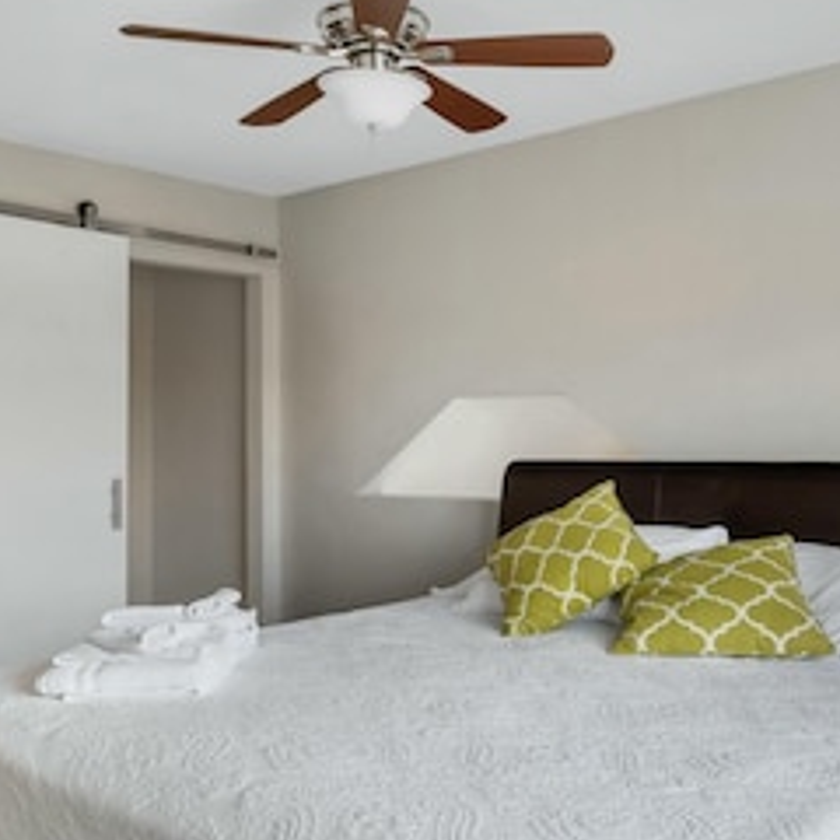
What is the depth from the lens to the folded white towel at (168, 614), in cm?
247.9
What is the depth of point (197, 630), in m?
2.37
